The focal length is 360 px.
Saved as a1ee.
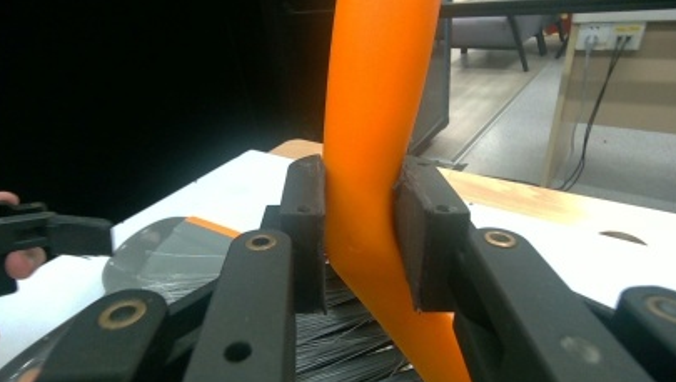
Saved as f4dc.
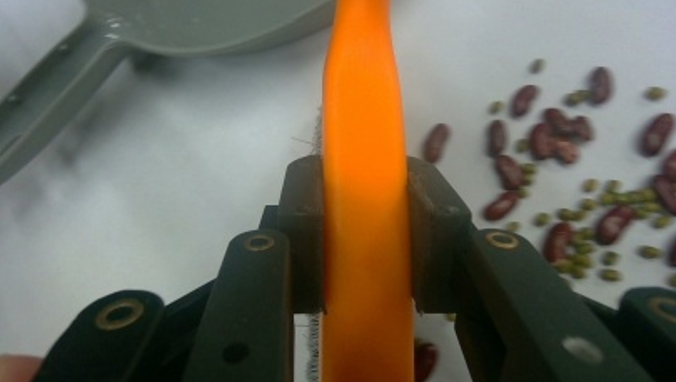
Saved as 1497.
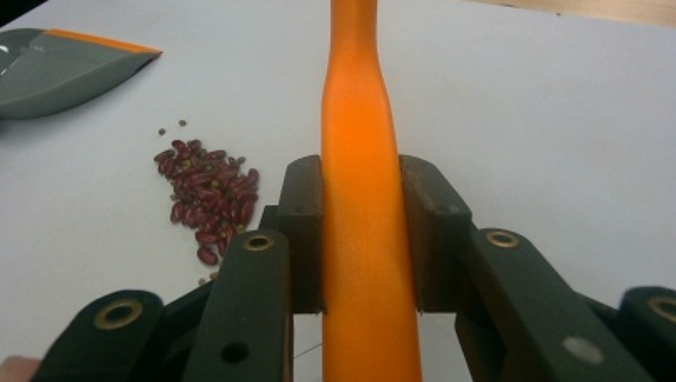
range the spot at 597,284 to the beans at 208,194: 23.0 centimetres
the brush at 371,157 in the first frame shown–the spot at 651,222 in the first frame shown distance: 45.6 centimetres
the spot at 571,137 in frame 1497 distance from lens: 24.2 centimetres
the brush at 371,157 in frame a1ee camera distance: 9.5 centimetres
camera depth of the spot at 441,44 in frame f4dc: 16.7 centimetres
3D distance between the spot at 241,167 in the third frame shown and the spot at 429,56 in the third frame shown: 18.6 centimetres
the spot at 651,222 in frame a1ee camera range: 40.1 centimetres
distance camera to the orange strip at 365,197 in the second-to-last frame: 8.0 centimetres
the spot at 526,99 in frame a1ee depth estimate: 257.4 centimetres
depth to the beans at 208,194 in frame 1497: 24.2 centimetres
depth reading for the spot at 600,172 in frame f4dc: 13.8 centimetres
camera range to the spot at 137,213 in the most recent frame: 24.5 centimetres
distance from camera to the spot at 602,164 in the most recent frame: 22.7 centimetres
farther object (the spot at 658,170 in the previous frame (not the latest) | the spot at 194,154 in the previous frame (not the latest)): the spot at 194,154 in the previous frame (not the latest)
